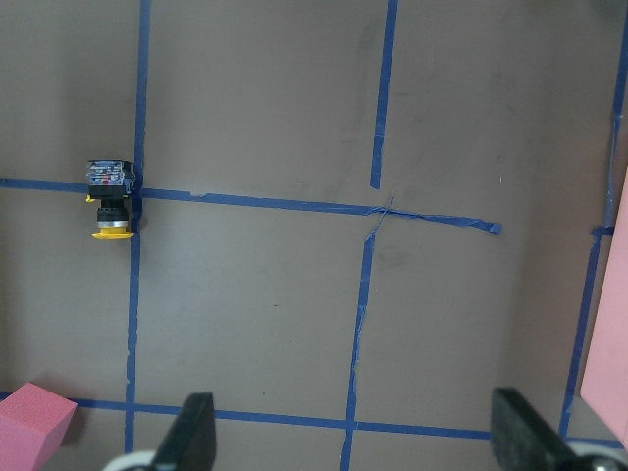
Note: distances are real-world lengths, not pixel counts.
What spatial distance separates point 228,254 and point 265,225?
0.050 m

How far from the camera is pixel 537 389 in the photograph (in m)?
0.491

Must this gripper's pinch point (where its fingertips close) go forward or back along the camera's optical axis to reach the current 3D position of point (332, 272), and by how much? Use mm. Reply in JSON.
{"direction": "forward", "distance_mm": 316}

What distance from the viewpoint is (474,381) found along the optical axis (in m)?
0.490

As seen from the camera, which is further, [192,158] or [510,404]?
[192,158]

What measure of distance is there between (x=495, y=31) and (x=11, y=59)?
1.576ft

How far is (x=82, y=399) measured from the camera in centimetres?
49.5

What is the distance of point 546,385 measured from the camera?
49.0 cm

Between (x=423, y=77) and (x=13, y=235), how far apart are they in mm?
452

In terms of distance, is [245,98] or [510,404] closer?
[510,404]

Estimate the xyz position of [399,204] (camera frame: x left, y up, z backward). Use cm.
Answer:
(-8.7, 3.3, -46.8)

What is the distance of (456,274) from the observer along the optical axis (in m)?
0.476

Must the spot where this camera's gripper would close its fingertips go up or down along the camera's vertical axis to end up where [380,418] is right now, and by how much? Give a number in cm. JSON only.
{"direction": "down", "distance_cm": 14.0}

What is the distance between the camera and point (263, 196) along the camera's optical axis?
468mm

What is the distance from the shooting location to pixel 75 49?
450 mm

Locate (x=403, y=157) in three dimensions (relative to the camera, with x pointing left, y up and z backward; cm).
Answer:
(-8.9, 8.1, -46.2)

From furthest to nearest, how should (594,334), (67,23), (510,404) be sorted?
(594,334) → (67,23) → (510,404)

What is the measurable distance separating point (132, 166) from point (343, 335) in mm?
279

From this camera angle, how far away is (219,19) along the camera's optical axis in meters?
0.446

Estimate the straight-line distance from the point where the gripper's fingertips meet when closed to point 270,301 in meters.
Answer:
0.326

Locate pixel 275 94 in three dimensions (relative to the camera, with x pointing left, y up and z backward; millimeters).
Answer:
(40, 142, -455)

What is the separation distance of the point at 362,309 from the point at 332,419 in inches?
5.00

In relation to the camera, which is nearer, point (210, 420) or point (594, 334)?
point (210, 420)

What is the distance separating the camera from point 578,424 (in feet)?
1.626

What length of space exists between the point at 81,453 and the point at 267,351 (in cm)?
23.9

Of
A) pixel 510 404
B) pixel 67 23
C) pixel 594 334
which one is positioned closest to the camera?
pixel 510 404

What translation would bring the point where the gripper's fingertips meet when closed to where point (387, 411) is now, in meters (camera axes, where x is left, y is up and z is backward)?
(-0.066, -0.132, -0.334)
